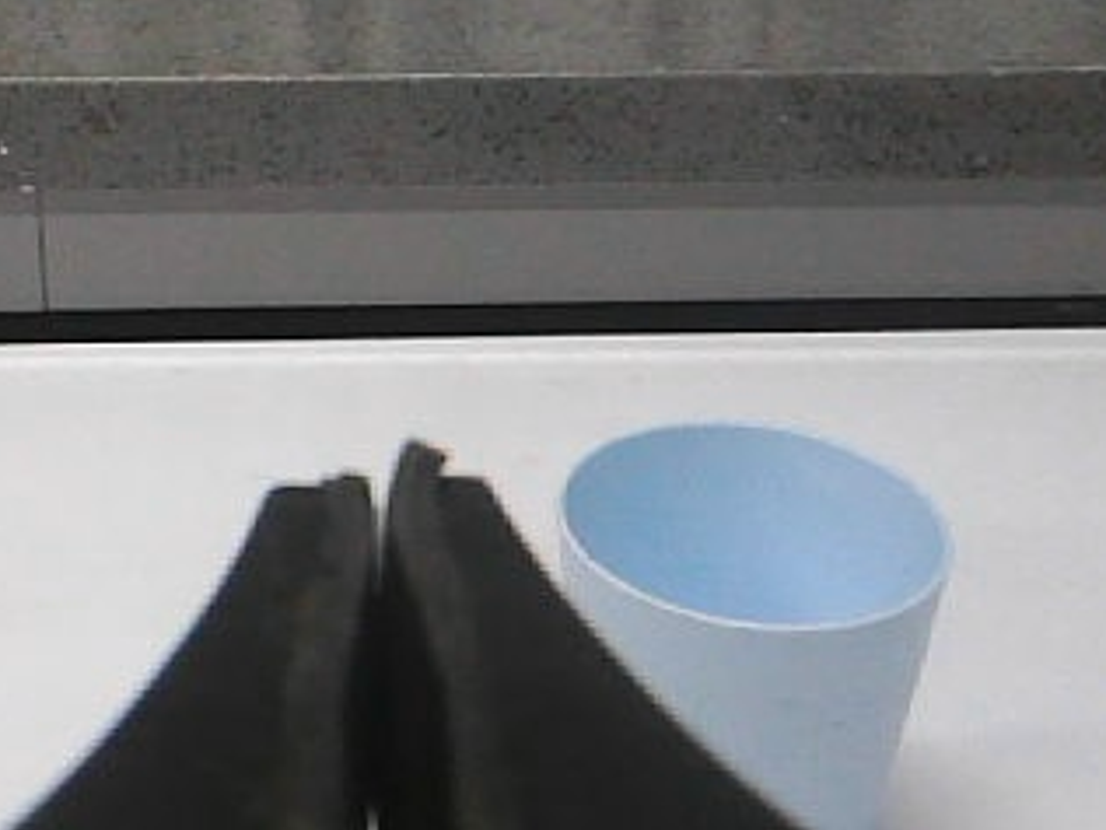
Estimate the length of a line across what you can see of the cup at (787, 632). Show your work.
True size: about 6.8 cm
Endpoints: (562, 568), (919, 670)
Size in the image = sqrt((919 - 562)^2 + (670 - 568)^2) = 371 px
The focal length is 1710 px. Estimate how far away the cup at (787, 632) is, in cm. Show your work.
Depth = focal length * true size / size in the image = 1710 * 6.8 / 371 = 31.3 cm
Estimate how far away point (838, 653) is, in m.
0.310
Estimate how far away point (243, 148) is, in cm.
56.3
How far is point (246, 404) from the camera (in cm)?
55.2
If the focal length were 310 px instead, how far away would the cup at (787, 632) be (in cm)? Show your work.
Depth = focal length * true size / size in the image = 310 * 6.8 / 371 = 5.7 cm
